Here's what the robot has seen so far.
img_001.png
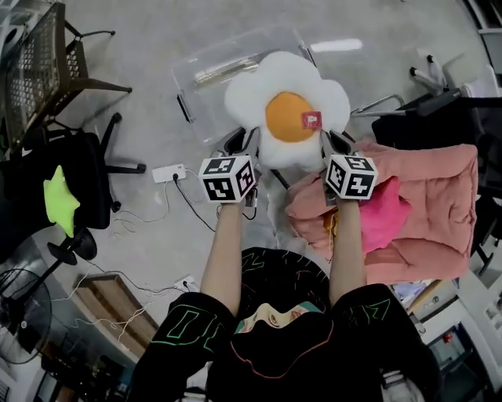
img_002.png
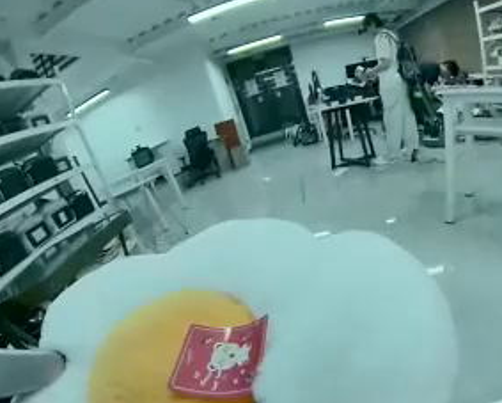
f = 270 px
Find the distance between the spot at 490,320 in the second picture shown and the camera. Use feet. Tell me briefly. 2.2 ft.
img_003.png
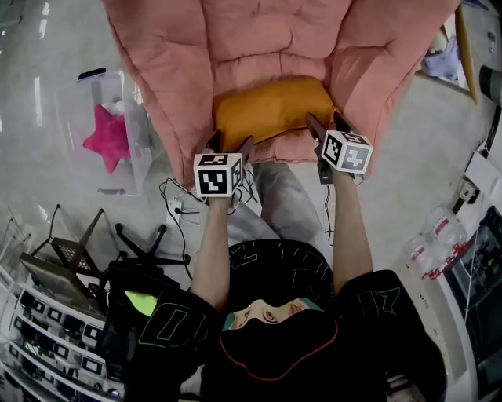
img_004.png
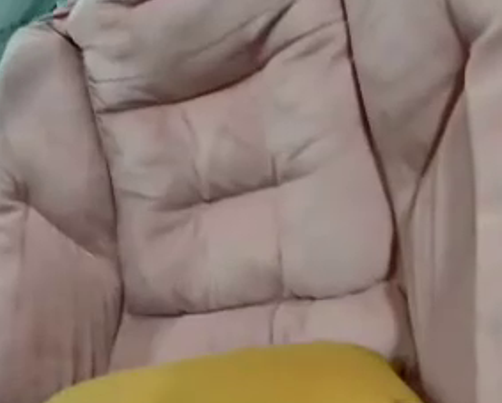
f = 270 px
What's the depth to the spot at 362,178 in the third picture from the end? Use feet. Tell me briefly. Depth: 8.6 ft.
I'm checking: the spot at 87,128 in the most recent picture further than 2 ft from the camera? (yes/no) No
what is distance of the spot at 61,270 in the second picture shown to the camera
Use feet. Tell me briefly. Somewhere near 2.6 ft.
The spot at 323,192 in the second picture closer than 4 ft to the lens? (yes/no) No
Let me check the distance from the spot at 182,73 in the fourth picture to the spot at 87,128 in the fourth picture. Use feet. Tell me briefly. Looks like 0.5 ft.
